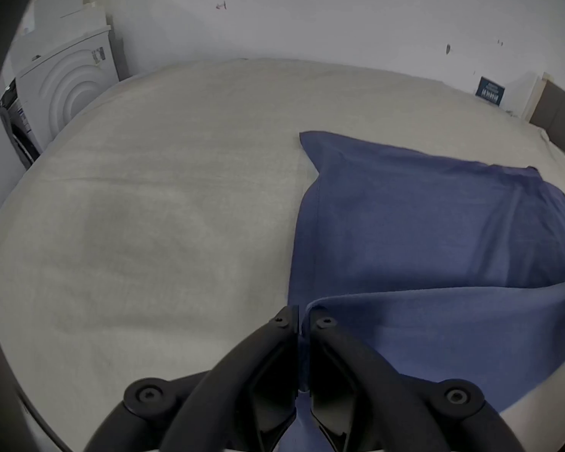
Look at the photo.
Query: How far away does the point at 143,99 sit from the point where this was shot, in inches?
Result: 17.7 inches
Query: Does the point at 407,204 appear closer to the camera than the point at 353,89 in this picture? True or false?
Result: true
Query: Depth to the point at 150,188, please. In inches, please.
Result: 9.4 inches
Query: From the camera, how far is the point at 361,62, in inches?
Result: 27.0 inches
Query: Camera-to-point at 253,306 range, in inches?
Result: 6.3 inches
